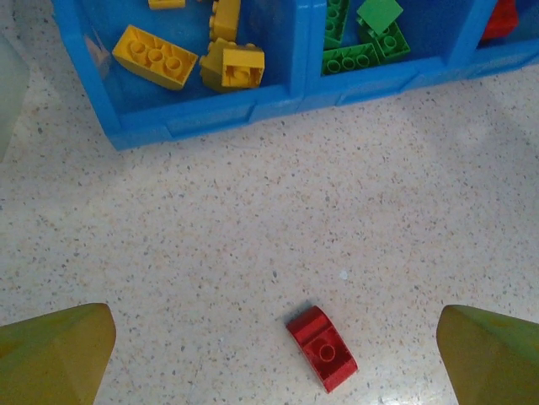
**Question:** Looking from the camera, on which side of the yellow brick at (146, 55) would you find the small green brick at (376, 14), left or right?
**Answer:** right

**Question:** A vertical line starts at the photo's centre and slides sideways. To cross the small green brick at (376, 14) before reaching a side edge, which way should it slide, right or left?
**Answer:** right

**Question:** Working rightmost-first in the camera view, which should be grasped before the other, the big green brick at (338, 16) or the yellow brick at (146, 55)?
**Answer:** the big green brick

